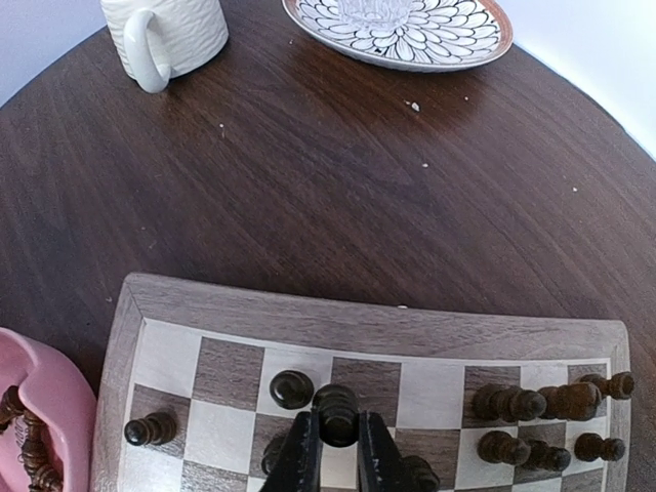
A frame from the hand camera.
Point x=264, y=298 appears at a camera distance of 15.8 centimeters.
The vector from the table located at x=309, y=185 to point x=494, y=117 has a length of 15.9 centimeters.
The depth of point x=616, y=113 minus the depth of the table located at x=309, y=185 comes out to 5.0 centimeters.
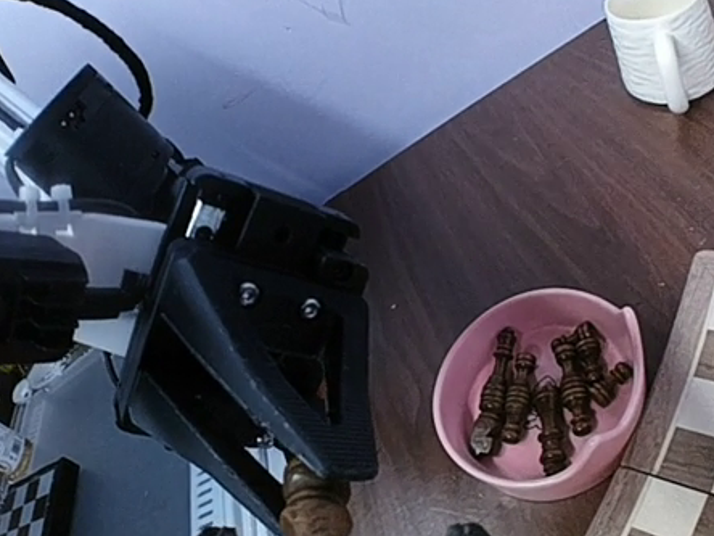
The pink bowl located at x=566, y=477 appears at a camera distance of 24.6 centimeters.
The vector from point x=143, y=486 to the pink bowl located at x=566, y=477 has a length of 40.5 centimeters.
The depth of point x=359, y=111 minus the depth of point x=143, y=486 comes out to 13.8 centimeters.
